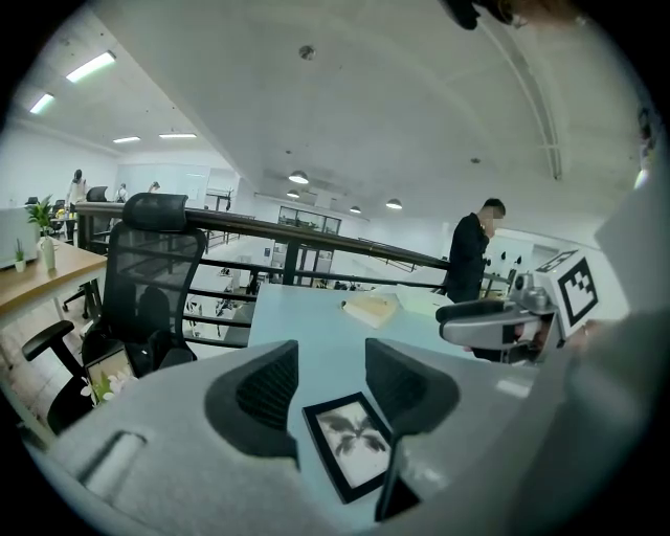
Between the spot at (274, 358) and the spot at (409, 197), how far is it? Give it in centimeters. 571.8 centimeters
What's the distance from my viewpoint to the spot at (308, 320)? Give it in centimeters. 45.8 centimeters
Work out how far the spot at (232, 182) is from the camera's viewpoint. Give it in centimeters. 381.1 centimeters
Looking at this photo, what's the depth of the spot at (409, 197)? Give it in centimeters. 468.1 centimeters
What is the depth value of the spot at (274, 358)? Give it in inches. 3.1 inches
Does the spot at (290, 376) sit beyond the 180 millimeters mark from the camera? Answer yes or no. no
